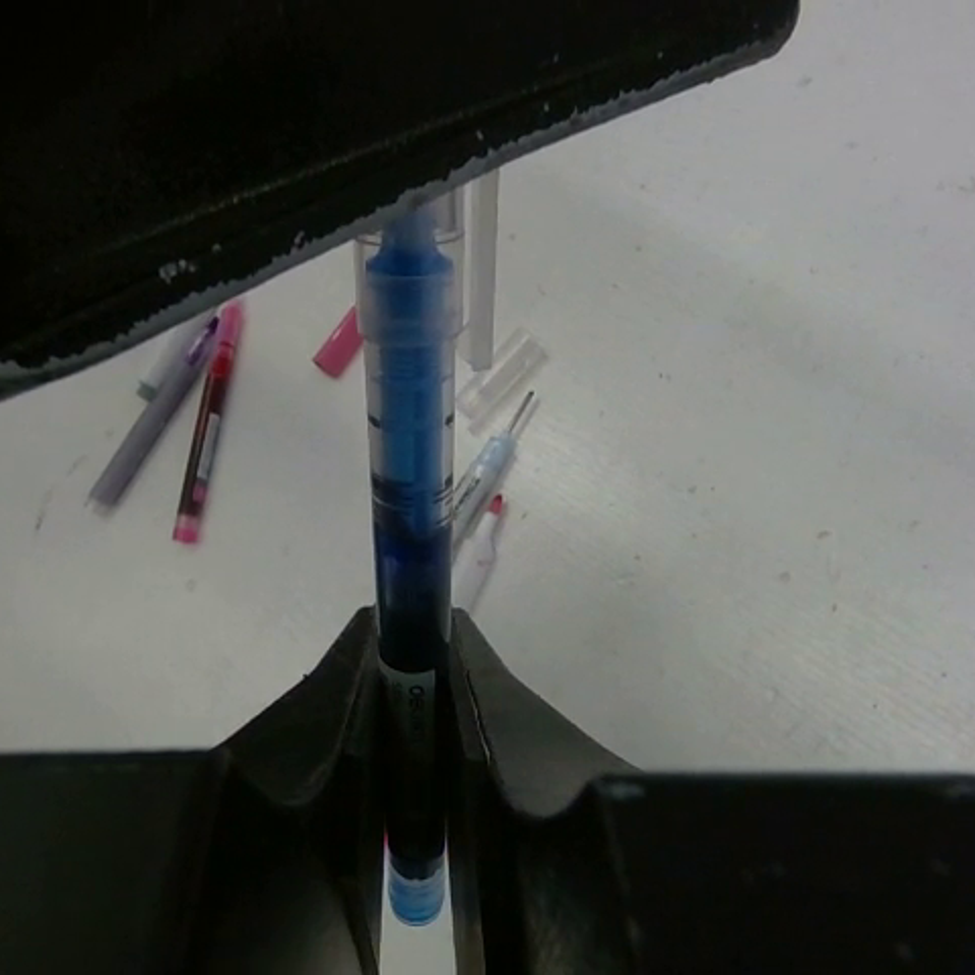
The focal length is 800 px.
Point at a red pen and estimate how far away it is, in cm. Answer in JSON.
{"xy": [204, 451], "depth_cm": 35.0}
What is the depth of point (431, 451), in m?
0.092
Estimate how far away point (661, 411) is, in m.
0.292
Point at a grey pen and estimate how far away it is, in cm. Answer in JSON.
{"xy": [141, 437], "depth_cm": 36.3}
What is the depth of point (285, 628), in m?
0.321
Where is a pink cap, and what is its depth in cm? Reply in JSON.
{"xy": [344, 350], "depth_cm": 34.0}
